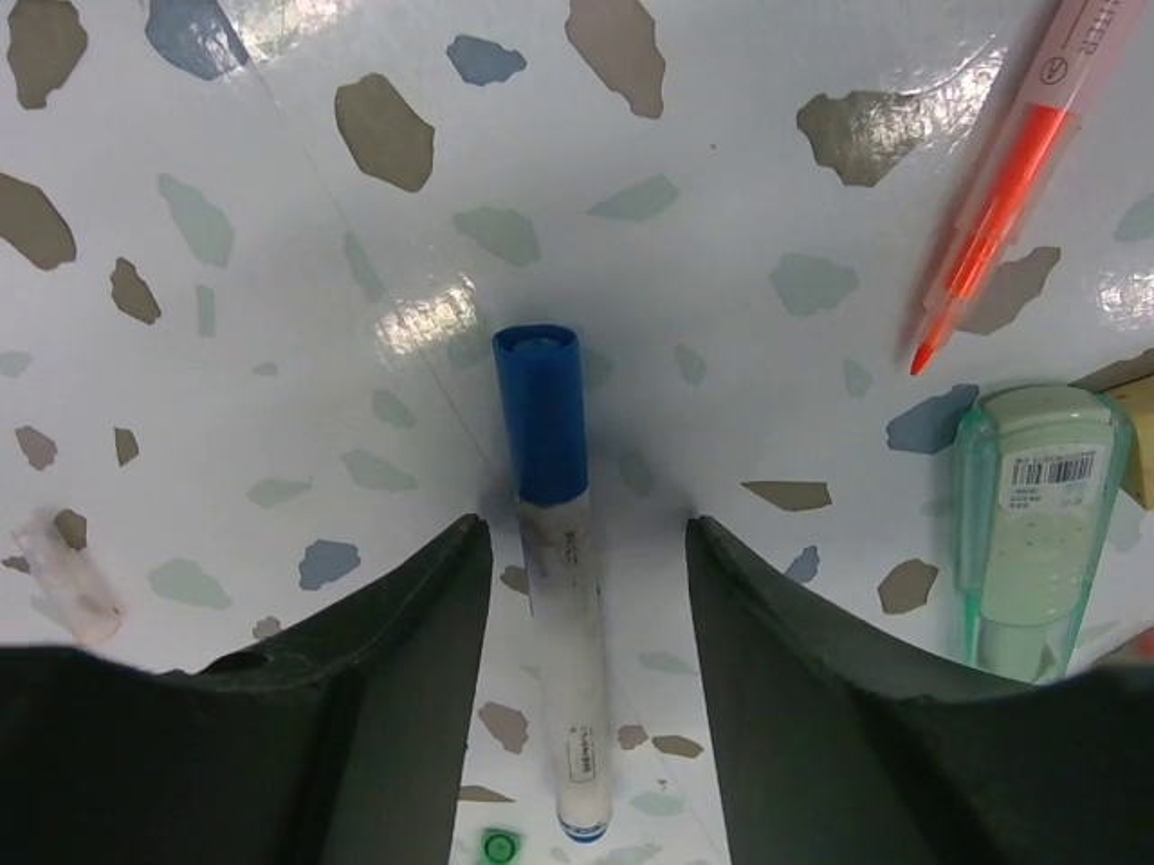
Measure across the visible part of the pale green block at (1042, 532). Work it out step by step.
Physical size ≈ 2.7 cm
Edges: (955, 512), (1102, 546)
Size in the image = √((1102 - 955)² + (546 - 512)²) = 151 px
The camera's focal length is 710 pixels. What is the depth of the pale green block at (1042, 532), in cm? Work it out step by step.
Distance = focal length × physical size / size in the image = 710 × 2.7 / 151 = 12.7 cm
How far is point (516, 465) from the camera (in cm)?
13.5
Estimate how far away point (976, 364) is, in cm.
13.1
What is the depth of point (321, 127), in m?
0.117
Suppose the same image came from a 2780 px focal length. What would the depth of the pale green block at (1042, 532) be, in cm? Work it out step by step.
Distance = focal length × physical size / size in the image = 2780 × 2.7 / 151 = 49.7 cm
